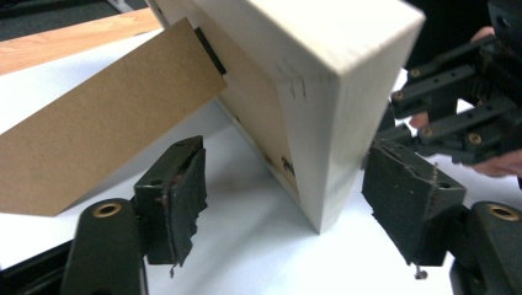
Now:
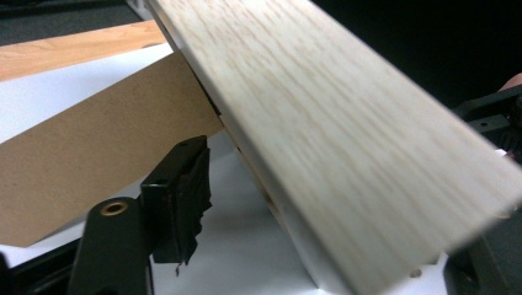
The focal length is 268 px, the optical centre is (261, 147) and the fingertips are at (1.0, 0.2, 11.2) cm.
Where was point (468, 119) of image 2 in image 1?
[438, 72]
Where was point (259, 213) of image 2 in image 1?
[261, 176]
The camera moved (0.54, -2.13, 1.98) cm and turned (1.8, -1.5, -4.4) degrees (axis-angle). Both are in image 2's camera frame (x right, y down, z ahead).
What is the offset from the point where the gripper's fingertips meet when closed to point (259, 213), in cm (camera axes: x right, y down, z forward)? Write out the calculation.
Match in image 1: (261, 176)
Lens distortion: small
Without the rotation = (261, 176) rotated by (-1.8, 1.5, 4.4) degrees = (265, 185)
Disparity in y = 185 - 213 = -28 px
Pixels from centre = 185 - 147 = 38 px
Depth = (focal length * move down - pixels from centre * move ahead) / disparity = (268 * (-2.13) - 38 * 1.98) / (-28) = (-570.84 - 75.24) / (-28) = -646.08 / (-28) = 23.1 cm
Right of the camera = (x - centre x) * depth / focal length = (259 - 261) * 23.1 / 268 = -0.2 cm
Down from the camera = (y - centre y) * depth / focal length = (213 - 147) * 23.1 / 268 = 5.7 cm
Offset = (right, down, depth) - fingertips = (-0.2, 5.7, 23.1) - (1.0, 0.2, 11.2) = (-1.2, 5.5, 11.9) cm
Between the fingers? no
